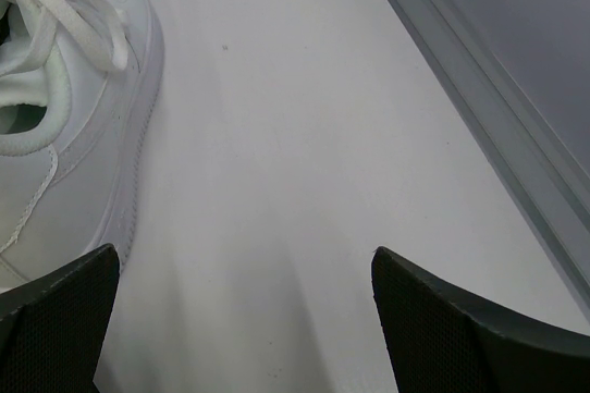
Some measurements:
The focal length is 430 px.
Is the gap between the fingertips and the sneaker at (22, 140) smaller than 200 millimeters? Return JSON.
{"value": true}
